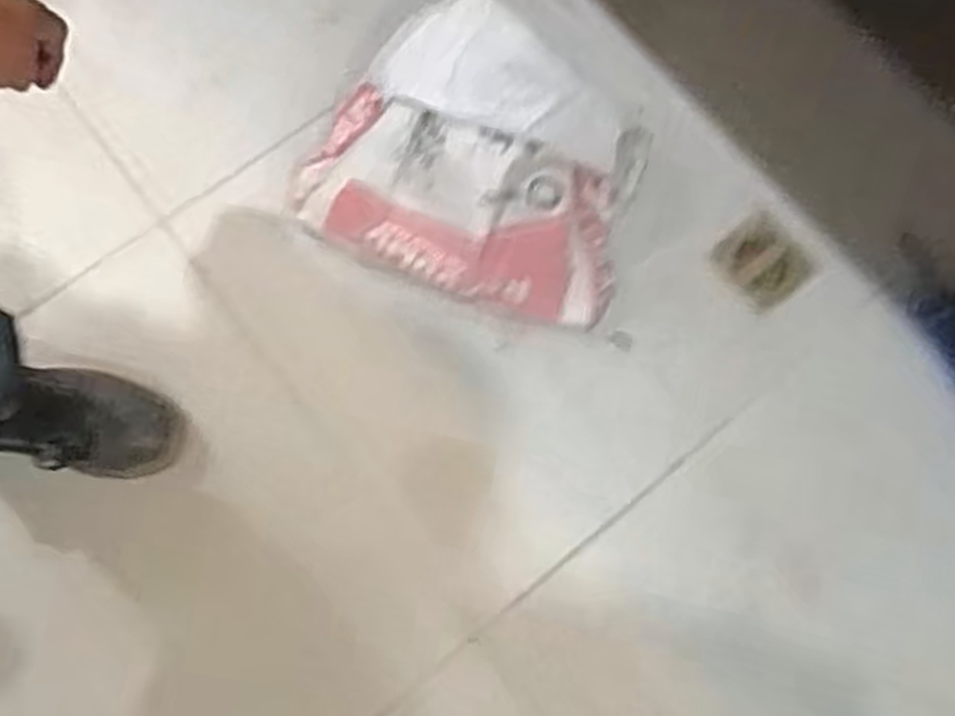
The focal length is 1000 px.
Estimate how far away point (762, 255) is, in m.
1.224
